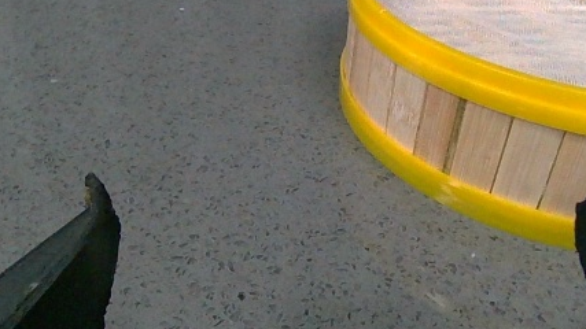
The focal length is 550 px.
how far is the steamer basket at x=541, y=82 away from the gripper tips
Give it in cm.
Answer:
11.7 centimetres
